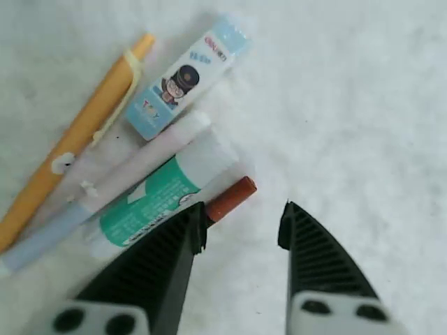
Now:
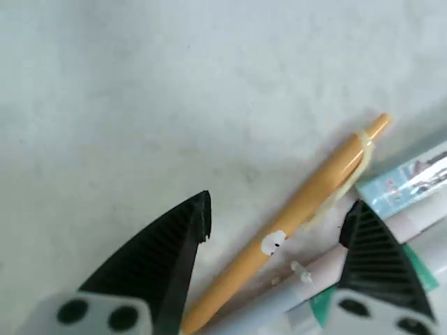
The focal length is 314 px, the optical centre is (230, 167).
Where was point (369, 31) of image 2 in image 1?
out of view
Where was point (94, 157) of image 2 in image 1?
out of view
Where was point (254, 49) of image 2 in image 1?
out of view
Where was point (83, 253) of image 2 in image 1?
out of view
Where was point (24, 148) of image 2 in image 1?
out of view
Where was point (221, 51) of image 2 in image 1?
out of view
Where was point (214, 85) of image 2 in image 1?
out of view
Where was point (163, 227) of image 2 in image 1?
on the gripper
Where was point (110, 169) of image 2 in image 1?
out of view
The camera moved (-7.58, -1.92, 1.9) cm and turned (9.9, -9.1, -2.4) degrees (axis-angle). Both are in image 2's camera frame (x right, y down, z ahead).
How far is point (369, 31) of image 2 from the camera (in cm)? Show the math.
In image 1: out of view, so can't triangulate
Depth by eye ≈ 14.4 cm
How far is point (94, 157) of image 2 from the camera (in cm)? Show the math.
In image 1: out of view, so can't triangulate
Depth by eye ≈ 18.3 cm
